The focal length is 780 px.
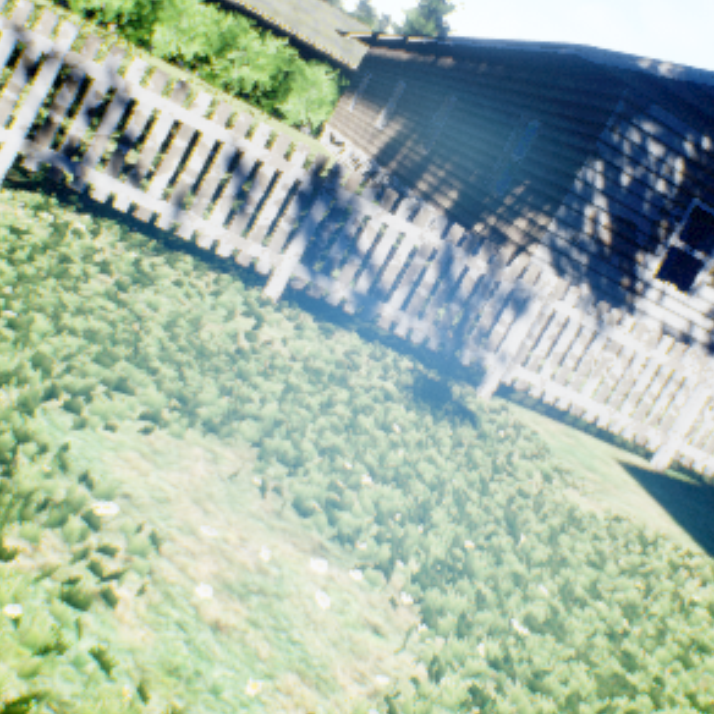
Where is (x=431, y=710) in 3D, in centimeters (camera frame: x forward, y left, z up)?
(336, -32, -135)

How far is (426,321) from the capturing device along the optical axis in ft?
25.7

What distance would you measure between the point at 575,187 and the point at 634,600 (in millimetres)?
7870

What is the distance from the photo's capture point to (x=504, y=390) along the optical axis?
352 inches

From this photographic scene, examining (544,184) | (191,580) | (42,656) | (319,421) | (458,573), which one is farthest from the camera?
(544,184)

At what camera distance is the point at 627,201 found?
470 inches

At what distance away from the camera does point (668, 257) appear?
23.9 m

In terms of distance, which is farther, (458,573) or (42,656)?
(458,573)

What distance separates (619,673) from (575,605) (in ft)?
1.82

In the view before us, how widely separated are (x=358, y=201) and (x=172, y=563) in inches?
174

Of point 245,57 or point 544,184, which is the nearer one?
point 544,184

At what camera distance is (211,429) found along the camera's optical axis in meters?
4.53

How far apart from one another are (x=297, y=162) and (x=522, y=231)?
6.55 metres

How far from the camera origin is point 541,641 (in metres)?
4.28

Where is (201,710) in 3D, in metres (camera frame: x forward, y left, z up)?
(2.85, 0.48, -1.11)

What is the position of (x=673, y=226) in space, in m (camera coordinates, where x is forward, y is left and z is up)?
(12.28, -5.25, 2.17)

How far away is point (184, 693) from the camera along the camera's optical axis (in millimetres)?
2877

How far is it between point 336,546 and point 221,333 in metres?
2.16

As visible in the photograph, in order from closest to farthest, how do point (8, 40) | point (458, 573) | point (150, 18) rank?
1. point (458, 573)
2. point (8, 40)
3. point (150, 18)

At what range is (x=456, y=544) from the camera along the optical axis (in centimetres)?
471

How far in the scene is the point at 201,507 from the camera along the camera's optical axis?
12.8ft

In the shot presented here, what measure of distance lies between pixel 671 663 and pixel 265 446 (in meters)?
2.65

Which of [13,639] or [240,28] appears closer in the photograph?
[13,639]
